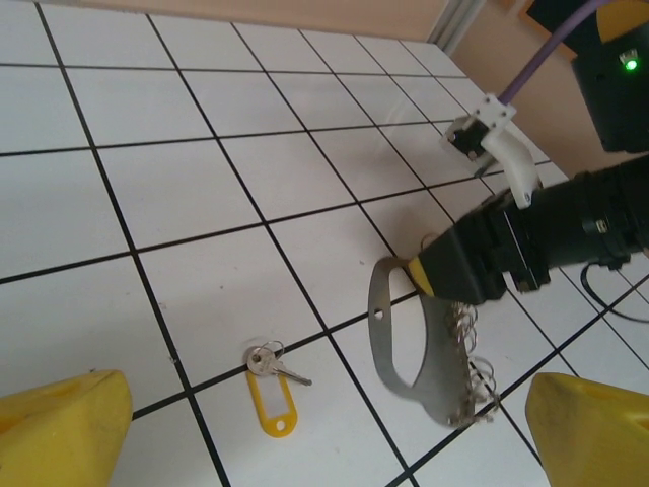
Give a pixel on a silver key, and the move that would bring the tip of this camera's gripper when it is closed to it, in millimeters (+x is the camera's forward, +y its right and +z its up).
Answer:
(266,360), offset (157, -37, -38)

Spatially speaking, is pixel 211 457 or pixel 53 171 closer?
pixel 211 457

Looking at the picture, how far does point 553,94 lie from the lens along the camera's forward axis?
25.03 inches

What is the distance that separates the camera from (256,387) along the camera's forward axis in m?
0.24

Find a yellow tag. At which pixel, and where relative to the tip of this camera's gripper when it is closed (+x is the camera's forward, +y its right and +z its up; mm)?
(272, 402), offset (146, -32, -60)

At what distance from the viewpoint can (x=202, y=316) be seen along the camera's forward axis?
10.07 inches

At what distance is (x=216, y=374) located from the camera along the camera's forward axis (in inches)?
9.34

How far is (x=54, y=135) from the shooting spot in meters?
0.29

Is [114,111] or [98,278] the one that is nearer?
[98,278]

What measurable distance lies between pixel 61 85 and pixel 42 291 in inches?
7.63

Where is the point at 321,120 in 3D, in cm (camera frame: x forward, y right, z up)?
(43.6, -0.1, 13.6)

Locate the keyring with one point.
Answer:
(411, 350)

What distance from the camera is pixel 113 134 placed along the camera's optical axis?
1.040 ft

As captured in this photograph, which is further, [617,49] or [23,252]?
[23,252]

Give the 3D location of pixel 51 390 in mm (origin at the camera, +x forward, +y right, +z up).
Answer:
(81, -55, -29)

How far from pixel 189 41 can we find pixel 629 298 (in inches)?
22.45

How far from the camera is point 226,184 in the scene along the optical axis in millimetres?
330

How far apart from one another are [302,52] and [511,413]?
461mm

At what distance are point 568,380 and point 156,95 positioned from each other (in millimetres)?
382

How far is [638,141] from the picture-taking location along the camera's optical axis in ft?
0.70
